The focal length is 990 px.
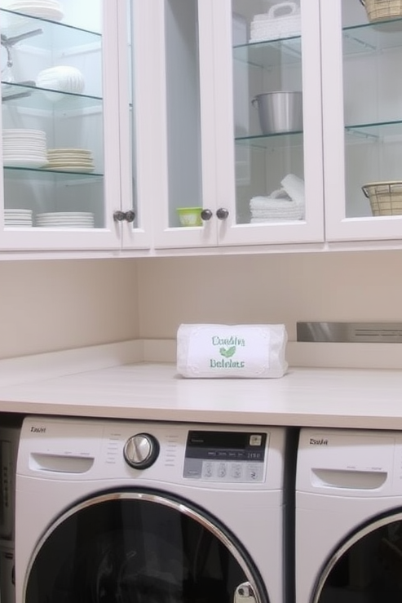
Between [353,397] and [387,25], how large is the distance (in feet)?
3.01

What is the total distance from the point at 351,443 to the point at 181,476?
1.24 feet

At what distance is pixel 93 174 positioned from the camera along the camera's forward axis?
2615mm

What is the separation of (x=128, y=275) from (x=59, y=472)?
1032 millimetres

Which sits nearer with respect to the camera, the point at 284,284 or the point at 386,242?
the point at 386,242

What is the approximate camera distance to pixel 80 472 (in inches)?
88.7

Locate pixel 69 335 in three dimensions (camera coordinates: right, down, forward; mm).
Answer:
(-384, 100, 2897)

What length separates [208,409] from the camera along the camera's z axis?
215cm

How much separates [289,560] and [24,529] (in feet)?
2.03

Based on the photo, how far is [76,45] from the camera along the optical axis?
101 inches

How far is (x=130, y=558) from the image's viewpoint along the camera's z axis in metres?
2.17

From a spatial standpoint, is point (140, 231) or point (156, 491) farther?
point (140, 231)

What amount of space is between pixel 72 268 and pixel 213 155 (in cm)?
56

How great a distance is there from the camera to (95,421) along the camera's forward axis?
2.26m

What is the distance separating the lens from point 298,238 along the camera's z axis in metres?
2.55

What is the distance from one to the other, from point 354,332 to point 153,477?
89cm

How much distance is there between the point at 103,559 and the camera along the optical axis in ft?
7.22

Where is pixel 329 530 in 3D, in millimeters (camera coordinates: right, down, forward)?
(263, 469, 2023)

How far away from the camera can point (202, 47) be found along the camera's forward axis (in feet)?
8.75

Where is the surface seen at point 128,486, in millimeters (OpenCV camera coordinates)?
(-160, 409, 2186)
